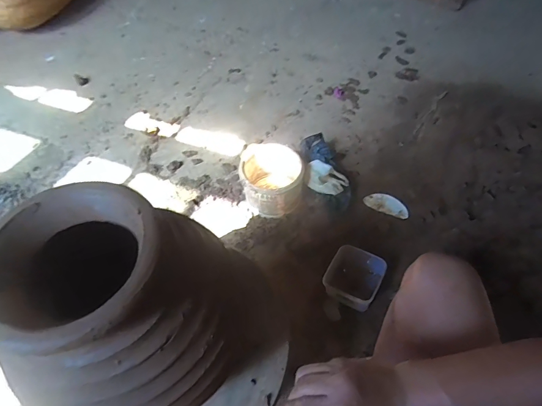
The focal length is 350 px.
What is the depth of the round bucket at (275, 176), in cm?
102.3
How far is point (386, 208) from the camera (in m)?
1.058
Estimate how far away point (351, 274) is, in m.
0.850
